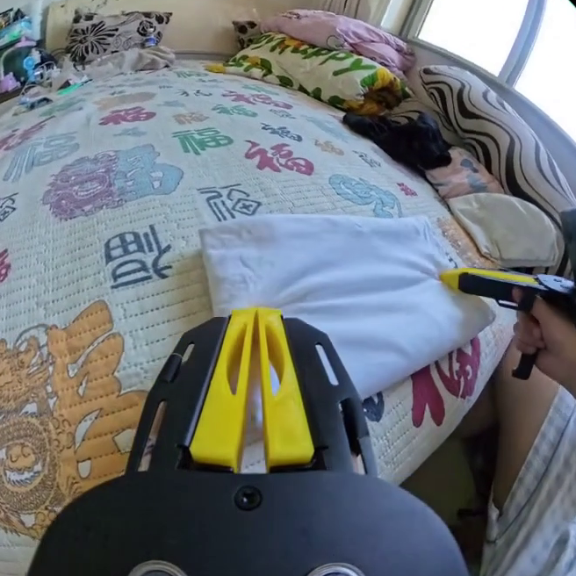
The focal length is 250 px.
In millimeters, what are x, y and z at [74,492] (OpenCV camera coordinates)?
(-137, 135, 84)

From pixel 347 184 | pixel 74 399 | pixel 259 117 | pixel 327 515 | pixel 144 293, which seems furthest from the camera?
pixel 259 117

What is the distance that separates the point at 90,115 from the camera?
0.382 meters

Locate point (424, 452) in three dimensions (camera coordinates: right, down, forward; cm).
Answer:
(14.2, 15.9, 19.3)

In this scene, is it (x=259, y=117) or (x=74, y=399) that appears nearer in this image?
(x=74, y=399)

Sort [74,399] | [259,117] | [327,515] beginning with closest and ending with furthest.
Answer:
[327,515] → [74,399] → [259,117]

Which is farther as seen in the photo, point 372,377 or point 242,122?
point 242,122

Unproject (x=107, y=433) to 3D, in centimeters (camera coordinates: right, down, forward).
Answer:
(-12.1, 9.9, 11.9)

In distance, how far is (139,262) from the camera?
0.202 metres

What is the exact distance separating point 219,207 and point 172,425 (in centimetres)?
25.9

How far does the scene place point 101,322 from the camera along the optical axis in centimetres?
16.1

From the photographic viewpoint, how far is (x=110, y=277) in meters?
0.185

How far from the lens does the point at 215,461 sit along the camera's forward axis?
0.055 metres

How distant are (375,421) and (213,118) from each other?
1.945 ft

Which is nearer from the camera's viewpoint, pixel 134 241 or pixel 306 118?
pixel 134 241

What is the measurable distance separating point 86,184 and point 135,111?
1.134 feet

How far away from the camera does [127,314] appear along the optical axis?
173mm

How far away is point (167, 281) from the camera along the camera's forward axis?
0.201 metres

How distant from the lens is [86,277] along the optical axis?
0.178 m

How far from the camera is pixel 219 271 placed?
193 millimetres

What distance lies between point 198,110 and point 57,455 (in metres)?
0.665

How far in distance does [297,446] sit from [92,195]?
1.122 ft

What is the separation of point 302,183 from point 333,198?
0.166 ft
